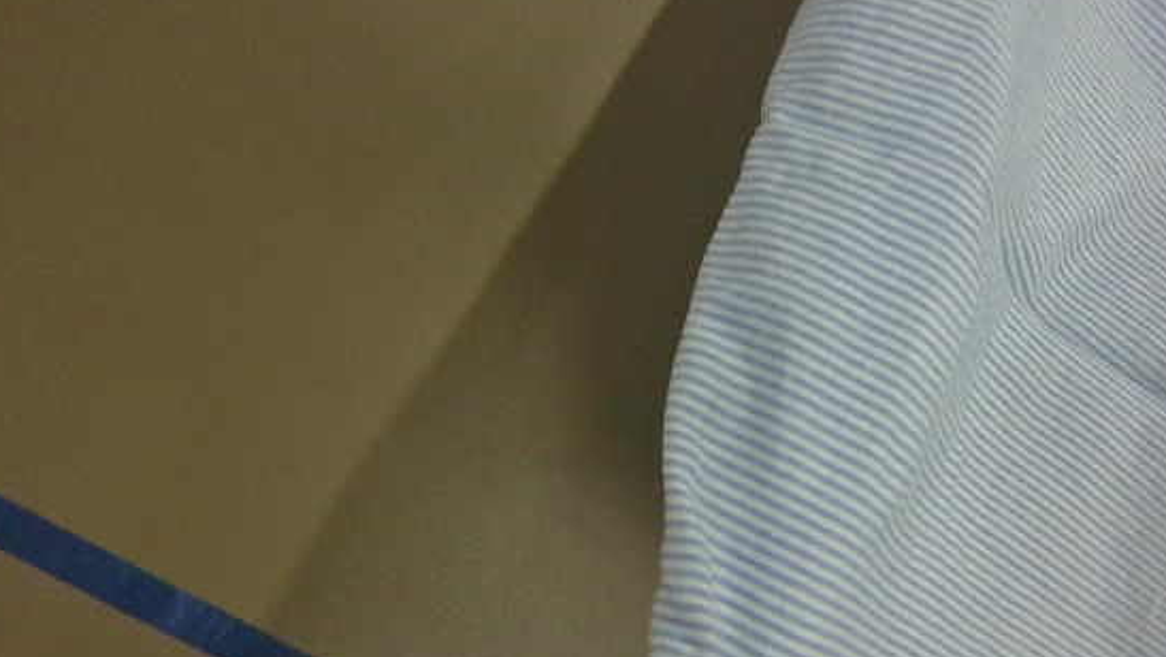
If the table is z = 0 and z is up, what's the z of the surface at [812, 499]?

5.3 cm

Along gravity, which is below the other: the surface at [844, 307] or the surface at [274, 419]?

The surface at [274, 419]

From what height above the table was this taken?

22.7 cm

